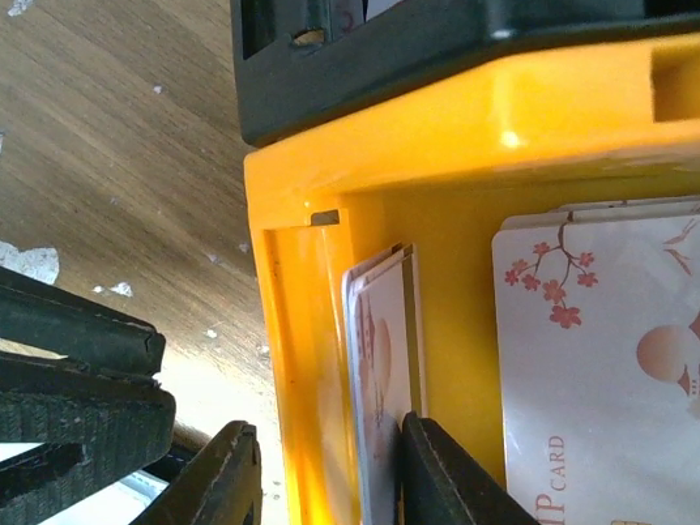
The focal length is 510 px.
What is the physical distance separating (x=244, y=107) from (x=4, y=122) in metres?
0.086

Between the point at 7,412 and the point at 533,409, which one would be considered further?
the point at 533,409

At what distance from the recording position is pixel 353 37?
2.63 inches

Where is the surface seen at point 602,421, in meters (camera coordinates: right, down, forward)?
(0.056, 0.035, 0.113)

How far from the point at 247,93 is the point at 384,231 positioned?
3.7 centimetres

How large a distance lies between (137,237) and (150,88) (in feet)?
0.129

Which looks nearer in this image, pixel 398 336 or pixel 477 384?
pixel 398 336

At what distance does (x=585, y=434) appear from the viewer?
4.49 inches

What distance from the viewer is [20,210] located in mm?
138

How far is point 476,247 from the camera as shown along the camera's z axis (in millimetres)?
122

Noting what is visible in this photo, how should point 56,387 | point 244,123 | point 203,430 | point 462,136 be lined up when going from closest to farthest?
point 462,136 → point 56,387 → point 244,123 → point 203,430

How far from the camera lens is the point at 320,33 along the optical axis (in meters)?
0.083

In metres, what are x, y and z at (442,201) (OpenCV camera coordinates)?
(0.021, -0.014, 0.119)

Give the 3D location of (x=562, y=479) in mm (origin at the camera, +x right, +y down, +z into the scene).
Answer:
(48, 49, 115)

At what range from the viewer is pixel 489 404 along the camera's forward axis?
125 millimetres

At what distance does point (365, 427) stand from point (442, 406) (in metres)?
0.052

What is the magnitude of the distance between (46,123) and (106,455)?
0.096m

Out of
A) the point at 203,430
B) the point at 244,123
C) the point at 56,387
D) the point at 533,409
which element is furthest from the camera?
the point at 203,430

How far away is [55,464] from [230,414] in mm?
61

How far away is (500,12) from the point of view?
0.050 meters

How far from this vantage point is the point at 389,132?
6.3cm

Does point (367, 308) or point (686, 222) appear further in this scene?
point (686, 222)

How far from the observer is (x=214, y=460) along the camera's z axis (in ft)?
0.245
